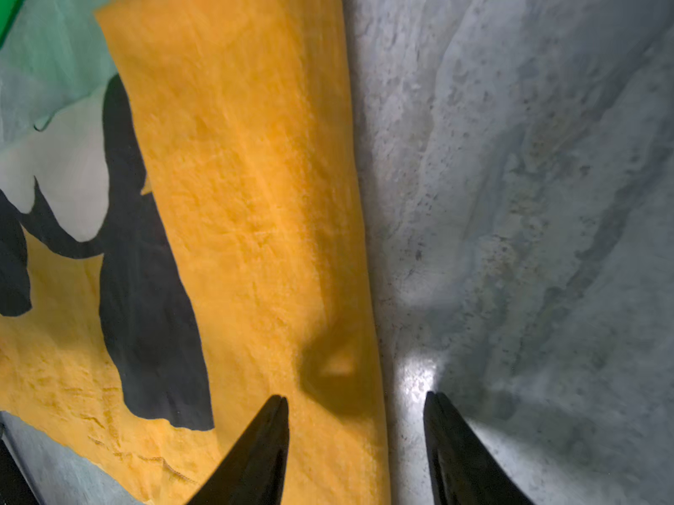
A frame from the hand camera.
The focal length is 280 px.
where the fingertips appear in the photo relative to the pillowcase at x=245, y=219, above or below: below
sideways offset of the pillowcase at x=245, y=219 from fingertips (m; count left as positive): 0.037
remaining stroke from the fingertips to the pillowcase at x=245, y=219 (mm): 33
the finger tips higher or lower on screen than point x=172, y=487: higher
